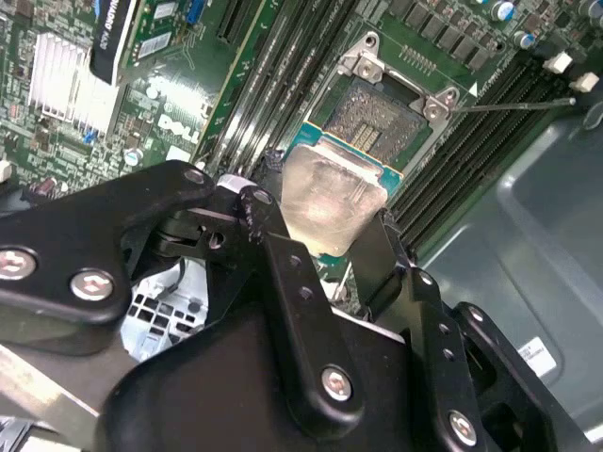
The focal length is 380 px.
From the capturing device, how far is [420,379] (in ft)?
0.25

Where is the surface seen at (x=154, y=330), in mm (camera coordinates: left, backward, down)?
(115, -294, 84)

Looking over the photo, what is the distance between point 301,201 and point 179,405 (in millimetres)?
100

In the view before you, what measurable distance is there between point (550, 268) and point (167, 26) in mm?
213

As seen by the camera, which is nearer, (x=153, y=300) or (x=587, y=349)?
(x=587, y=349)

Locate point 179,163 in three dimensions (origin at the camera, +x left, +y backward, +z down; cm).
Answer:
(3.4, -10.7, -1.7)

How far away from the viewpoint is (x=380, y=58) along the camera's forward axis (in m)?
0.20

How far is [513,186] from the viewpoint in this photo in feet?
0.76

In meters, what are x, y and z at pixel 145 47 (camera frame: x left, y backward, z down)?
(0.062, -0.148, -0.071)

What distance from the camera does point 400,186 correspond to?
0.24 m

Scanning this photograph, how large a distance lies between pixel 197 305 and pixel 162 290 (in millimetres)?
35

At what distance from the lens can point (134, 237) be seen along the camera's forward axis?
8.3 centimetres

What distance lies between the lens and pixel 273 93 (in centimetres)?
21.1

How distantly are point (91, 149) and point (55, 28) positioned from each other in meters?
0.07

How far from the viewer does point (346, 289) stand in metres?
0.29

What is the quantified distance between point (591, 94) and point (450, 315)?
177 mm

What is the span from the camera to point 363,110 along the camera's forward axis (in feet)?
0.70

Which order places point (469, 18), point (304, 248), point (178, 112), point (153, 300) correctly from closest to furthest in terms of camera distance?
point (304, 248) → point (469, 18) → point (178, 112) → point (153, 300)

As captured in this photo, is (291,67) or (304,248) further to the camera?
(291,67)

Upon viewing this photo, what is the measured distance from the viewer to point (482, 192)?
0.804ft

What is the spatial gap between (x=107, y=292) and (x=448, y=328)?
0.260ft

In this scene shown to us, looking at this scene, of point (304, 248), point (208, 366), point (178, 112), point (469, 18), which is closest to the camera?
point (208, 366)

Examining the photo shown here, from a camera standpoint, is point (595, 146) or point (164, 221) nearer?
point (164, 221)
